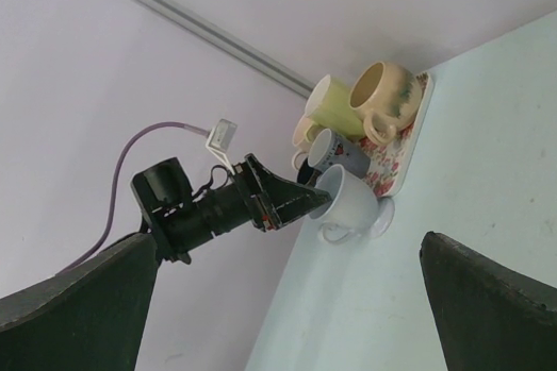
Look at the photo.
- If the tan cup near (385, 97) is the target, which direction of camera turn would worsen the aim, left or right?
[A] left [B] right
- [A]
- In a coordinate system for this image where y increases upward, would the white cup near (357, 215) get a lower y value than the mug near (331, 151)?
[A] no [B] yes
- [B]
